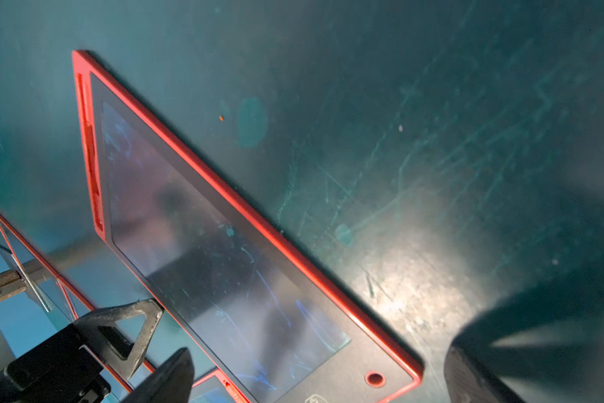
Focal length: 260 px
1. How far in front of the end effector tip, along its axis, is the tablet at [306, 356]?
approx. 1.3 in
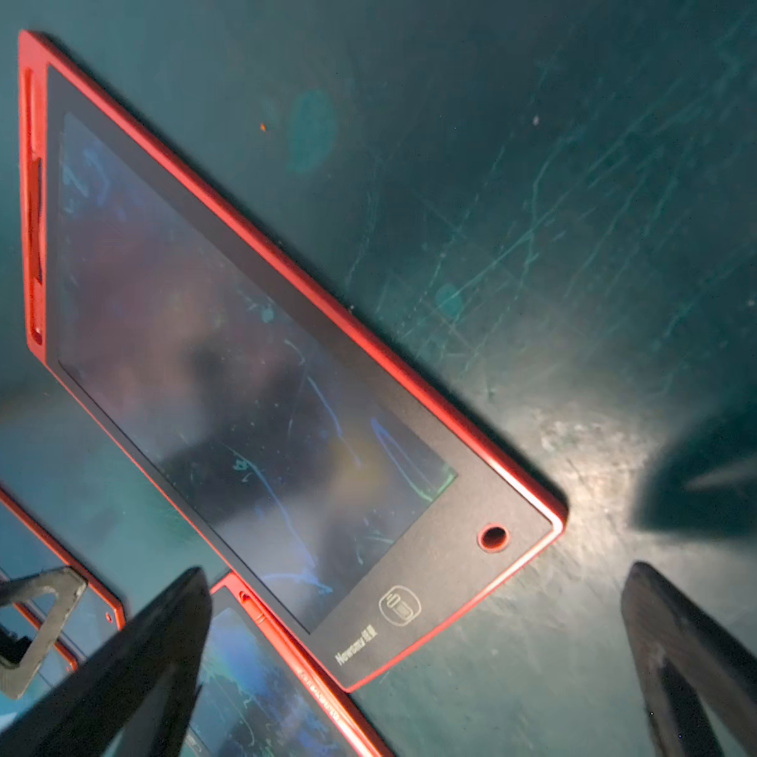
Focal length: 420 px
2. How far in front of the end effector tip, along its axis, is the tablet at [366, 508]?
approx. 1.8 in
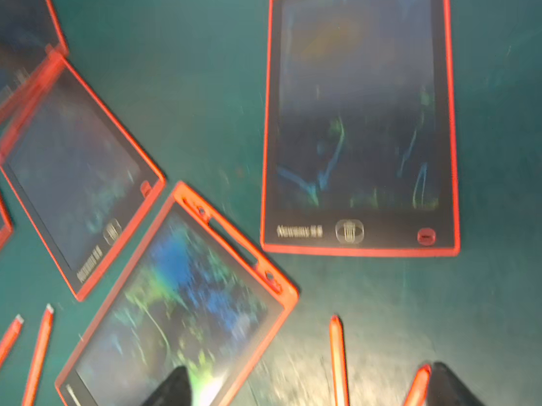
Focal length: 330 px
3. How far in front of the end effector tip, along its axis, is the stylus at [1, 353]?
approx. 7.2 in
